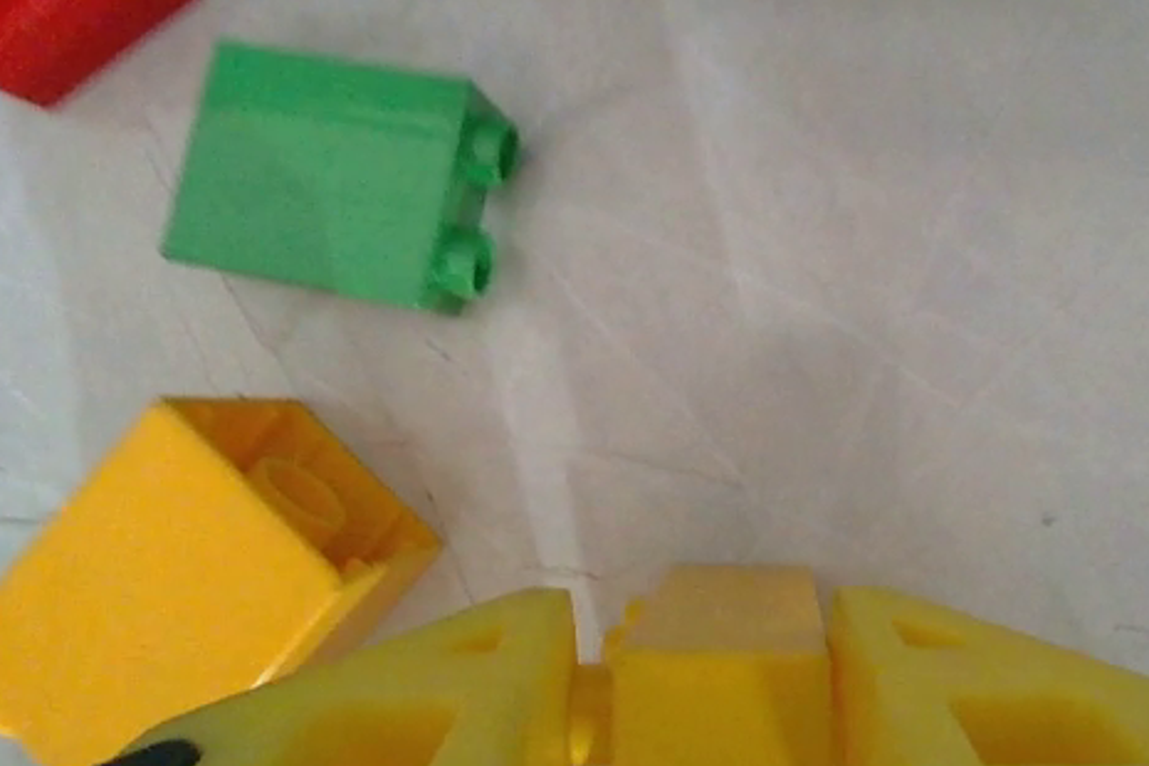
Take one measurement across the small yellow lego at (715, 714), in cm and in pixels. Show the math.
True size ≈ 1.8 cm
Endpoints: (611, 714), (831, 714)
Size in the image = 831 - 611 = 220 px
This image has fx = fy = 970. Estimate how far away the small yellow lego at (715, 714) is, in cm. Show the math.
Distance from the camera = focal length · true size / size in the image = 970 · 1.8 / 220 = 7.9 cm
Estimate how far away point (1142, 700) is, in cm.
6.7
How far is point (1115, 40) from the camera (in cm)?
13.6
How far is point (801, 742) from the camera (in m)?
0.077
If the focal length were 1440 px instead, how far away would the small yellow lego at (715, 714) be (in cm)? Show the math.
Distance from the camera = focal length · true size / size in the image = 1440 · 1.8 / 220 = 11.8 cm
